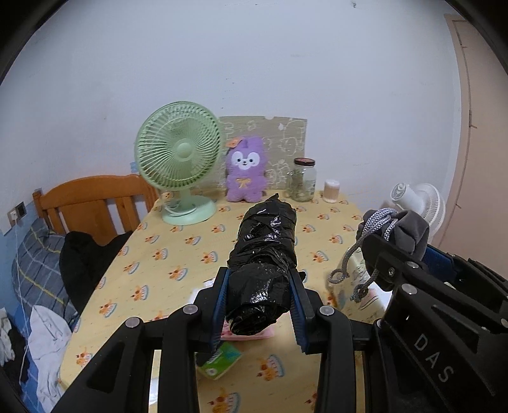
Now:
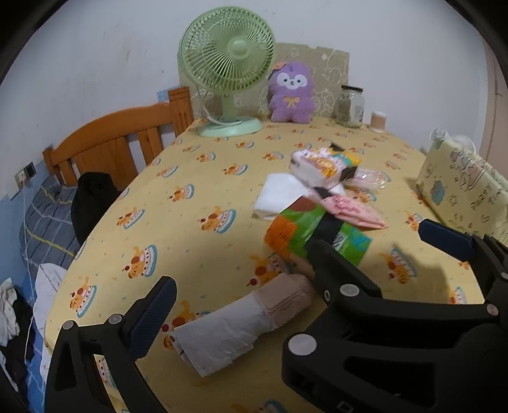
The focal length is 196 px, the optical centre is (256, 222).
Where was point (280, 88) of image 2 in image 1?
[234, 168]
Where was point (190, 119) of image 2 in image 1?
[157, 194]
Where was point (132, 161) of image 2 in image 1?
[112, 222]
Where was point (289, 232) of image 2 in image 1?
hidden
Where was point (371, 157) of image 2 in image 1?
[303, 249]
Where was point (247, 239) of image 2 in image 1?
hidden
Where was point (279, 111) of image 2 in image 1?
[232, 192]
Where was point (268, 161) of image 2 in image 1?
[204, 264]
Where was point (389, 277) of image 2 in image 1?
[257, 375]
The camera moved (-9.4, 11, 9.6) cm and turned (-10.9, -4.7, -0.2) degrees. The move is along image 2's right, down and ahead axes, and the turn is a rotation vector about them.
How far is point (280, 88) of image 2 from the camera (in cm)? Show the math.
In image 1: (234, 168)
Lens distortion: too large to triangulate
Estimated depth ~ 47.9 cm
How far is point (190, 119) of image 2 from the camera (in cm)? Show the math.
In image 1: (157, 194)
Lens distortion: too large to triangulate
Estimated depth ~ 58.9 cm
